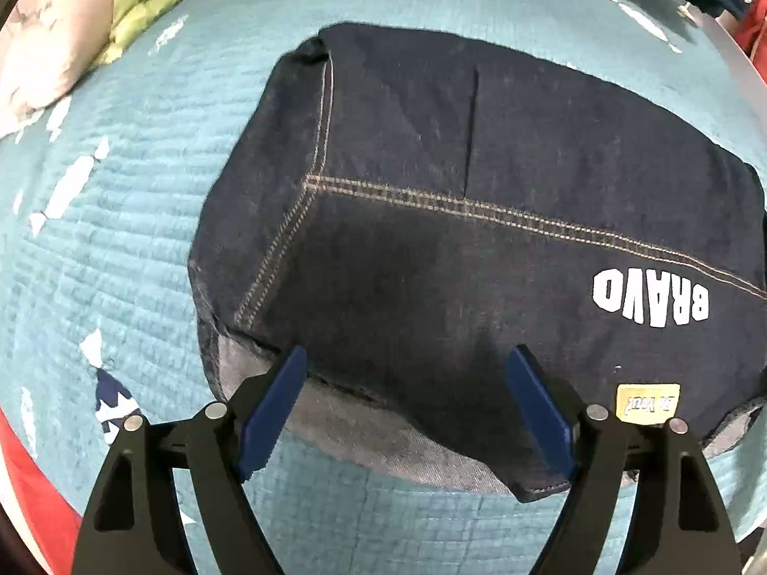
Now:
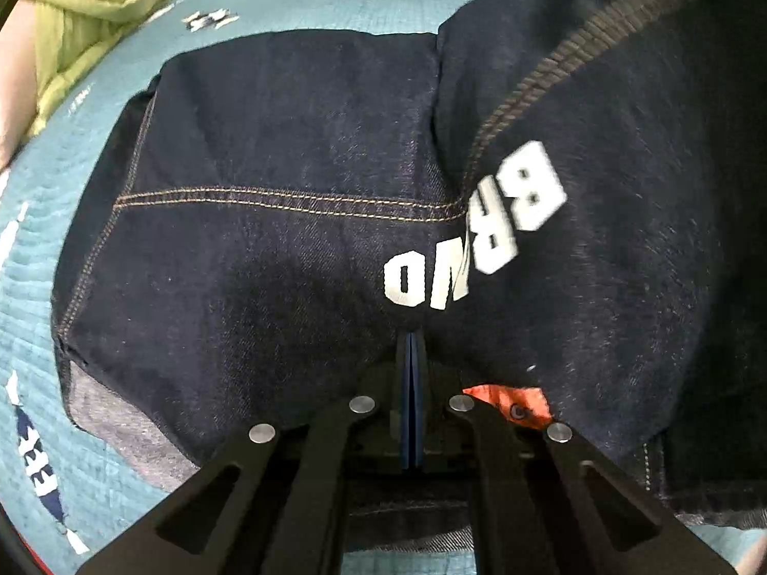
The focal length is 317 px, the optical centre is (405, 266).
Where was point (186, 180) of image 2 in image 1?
[408, 180]
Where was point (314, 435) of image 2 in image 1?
on the gripper
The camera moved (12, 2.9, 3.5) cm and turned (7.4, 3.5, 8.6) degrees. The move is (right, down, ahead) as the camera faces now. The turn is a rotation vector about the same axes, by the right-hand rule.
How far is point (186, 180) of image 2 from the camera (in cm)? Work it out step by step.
Same point in image 1: (408, 180)
Lens distortion: too large to triangulate
Estimated depth ≈ 15.3 cm
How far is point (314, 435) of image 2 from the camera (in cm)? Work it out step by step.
Same point in image 1: it moves with the camera, so can't triangulate
Estimated depth ≈ 6.8 cm
